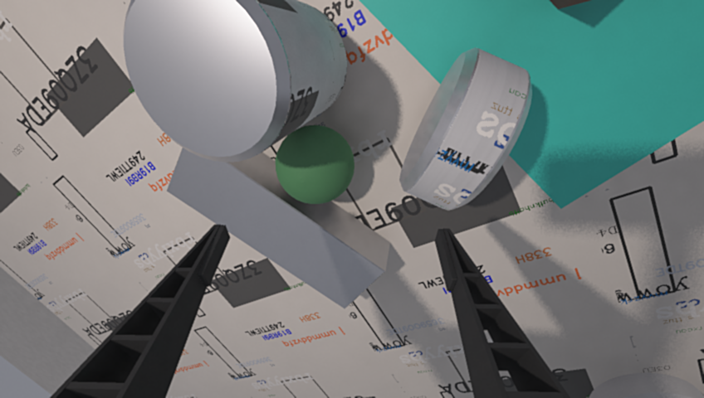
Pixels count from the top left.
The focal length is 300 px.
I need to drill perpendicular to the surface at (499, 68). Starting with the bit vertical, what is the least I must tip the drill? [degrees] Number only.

63

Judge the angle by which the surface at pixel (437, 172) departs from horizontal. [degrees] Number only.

16

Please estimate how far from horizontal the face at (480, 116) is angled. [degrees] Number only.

26

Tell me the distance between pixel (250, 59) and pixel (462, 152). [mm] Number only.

96

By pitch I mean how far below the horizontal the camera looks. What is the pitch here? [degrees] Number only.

61

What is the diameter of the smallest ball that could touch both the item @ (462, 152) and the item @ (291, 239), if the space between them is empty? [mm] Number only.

68

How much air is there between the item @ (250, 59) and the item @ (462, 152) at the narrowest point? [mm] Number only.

60

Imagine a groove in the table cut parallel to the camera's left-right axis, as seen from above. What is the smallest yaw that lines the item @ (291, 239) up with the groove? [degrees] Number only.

34

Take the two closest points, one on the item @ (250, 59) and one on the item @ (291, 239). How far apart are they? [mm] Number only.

41

